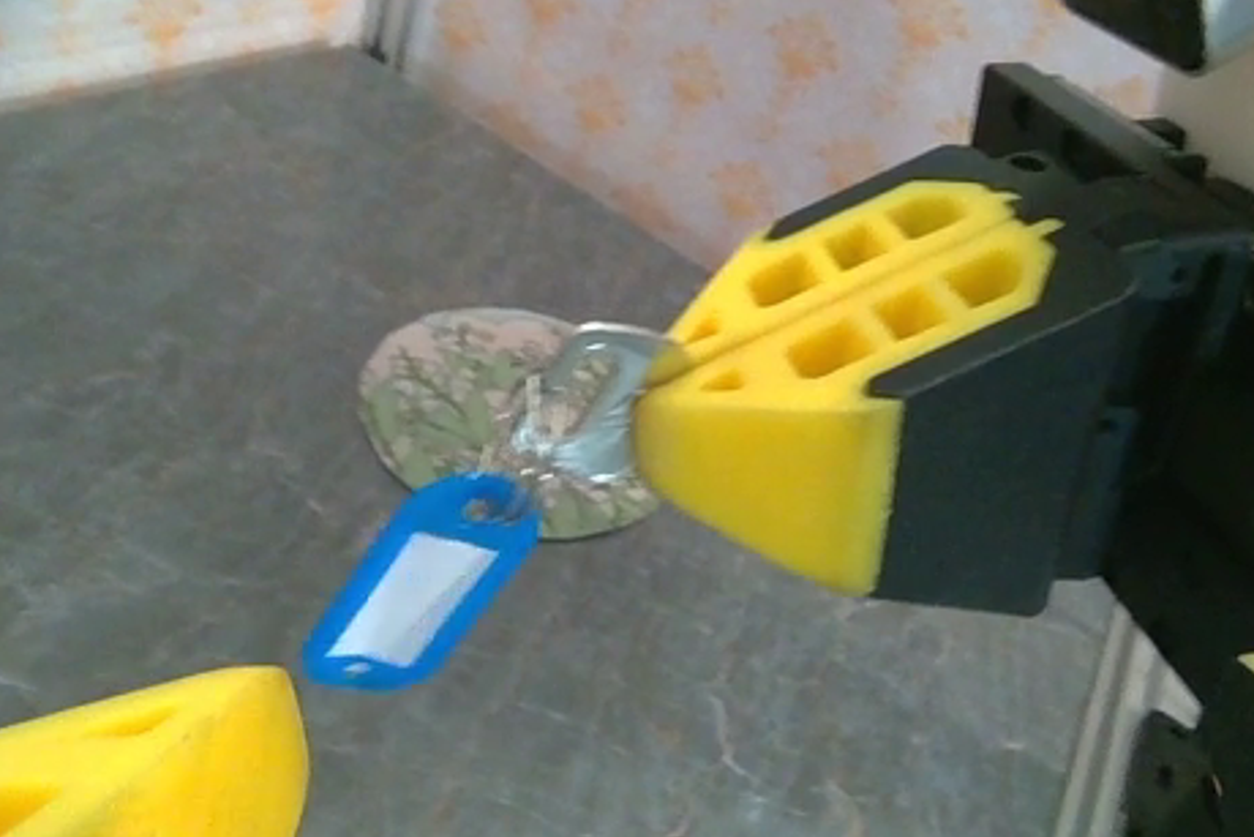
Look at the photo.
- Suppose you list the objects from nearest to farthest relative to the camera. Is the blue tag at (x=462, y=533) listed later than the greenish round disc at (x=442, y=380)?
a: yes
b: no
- b
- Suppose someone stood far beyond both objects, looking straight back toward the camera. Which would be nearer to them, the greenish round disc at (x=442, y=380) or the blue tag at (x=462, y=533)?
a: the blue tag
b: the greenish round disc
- b
